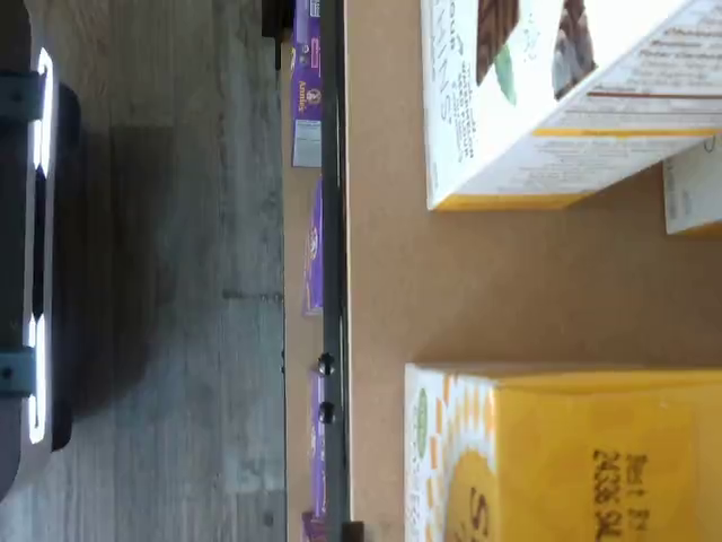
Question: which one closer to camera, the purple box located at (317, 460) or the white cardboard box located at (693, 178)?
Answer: white cardboard box

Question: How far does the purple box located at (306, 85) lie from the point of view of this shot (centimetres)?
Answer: 71.5

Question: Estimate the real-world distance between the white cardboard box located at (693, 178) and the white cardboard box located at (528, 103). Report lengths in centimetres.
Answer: 11.9

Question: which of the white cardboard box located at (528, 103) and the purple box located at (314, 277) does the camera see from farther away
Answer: purple box

